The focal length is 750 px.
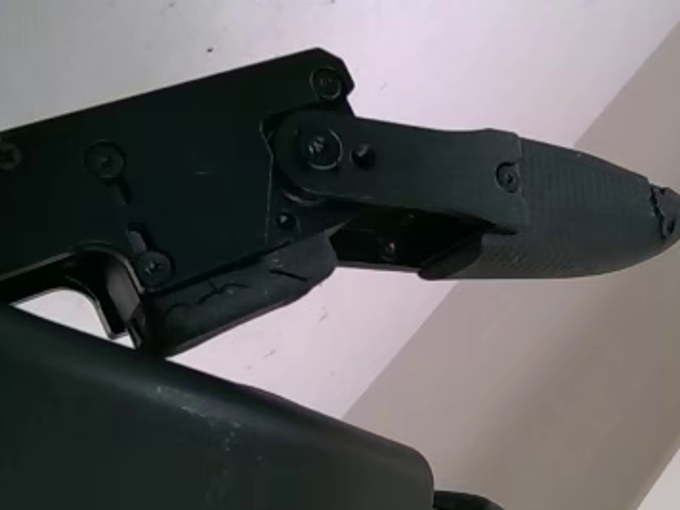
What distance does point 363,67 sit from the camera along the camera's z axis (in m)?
0.387

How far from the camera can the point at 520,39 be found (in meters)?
0.521

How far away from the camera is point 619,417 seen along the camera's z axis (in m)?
0.813

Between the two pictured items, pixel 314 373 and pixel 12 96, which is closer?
pixel 12 96

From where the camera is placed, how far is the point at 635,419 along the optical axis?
2.667 ft

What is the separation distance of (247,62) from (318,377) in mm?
357

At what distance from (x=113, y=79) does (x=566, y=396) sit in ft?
2.210

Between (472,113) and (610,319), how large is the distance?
0.410m

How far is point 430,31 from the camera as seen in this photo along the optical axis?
0.419 metres

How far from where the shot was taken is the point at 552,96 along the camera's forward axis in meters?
0.635

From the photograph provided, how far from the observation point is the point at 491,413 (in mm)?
794

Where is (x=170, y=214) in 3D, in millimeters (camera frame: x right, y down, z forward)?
(-18, -4, 80)

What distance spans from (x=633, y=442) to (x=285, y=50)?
656mm

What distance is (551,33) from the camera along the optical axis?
0.556 metres

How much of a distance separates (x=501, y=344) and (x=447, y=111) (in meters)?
0.368

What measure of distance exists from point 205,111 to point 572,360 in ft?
2.617

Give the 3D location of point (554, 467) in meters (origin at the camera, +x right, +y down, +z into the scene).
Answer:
(0.234, 0.231, 0.803)

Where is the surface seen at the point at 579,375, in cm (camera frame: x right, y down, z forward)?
(26.7, 13.4, 82.2)

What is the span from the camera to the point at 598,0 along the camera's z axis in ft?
1.940
